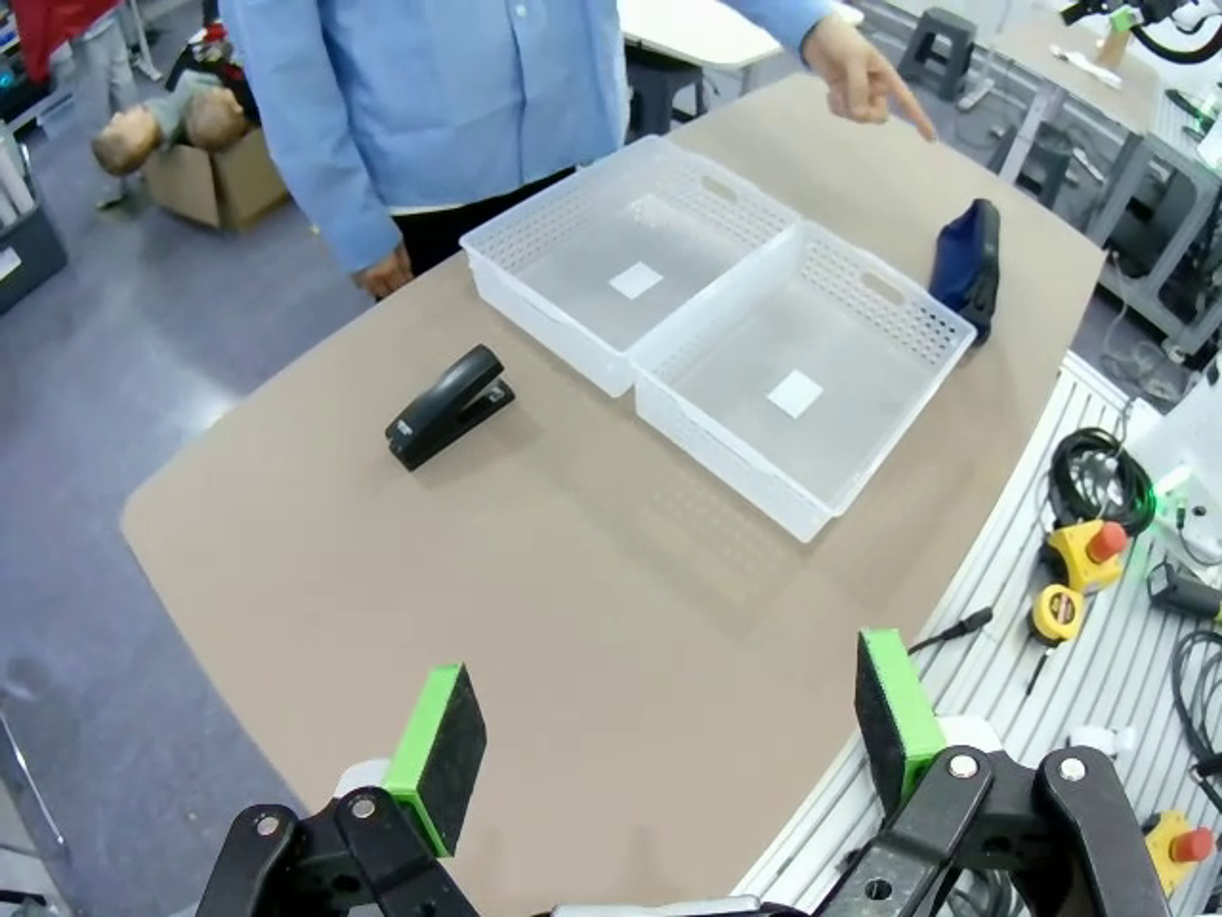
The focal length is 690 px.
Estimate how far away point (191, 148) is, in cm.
176.8
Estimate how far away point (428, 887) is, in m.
0.079
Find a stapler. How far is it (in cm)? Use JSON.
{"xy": [453, 402], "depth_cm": 56.2}
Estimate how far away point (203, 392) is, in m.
1.721
